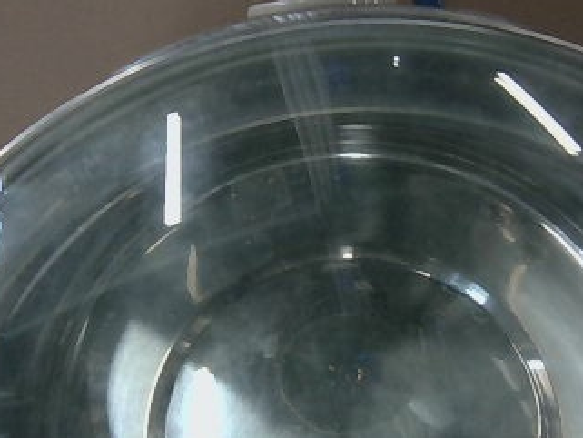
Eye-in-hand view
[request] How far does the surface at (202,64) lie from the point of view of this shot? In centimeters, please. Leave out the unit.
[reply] 17.9
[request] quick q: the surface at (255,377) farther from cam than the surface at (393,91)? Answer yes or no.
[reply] Yes
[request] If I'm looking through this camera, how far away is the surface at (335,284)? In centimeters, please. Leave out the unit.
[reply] 27.2
